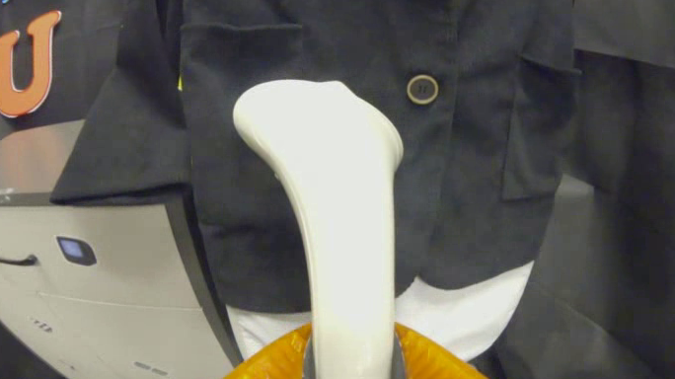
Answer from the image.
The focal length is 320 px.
Q1. Which is closer: point <452, 335>, the hanging black jacket located at <309, 18>?
A1. The hanging black jacket located at <309, 18>, it seems.

Q2. Point <466, 264> vs point <538, 297>, which is nearer the lens?
A2. Point <466, 264> is nearer.

Q3. How far from the camera would you say point <387, 331> is?
A3. Looks like 109 mm.

Q4. Please report the distance between the lens and point <107, 149>.
A4. The depth is 196 mm.

Q5. How far is it from the hanging black jacket located at <309, 18> over to point <387, 331>?
A5. Close to 198 mm.

Q6. Depth estimate for point <261, 308>, please.
A6. About 220 mm from the camera.

Q7. Camera distance of point <572, 350>?
A7. It's about 658 mm away.

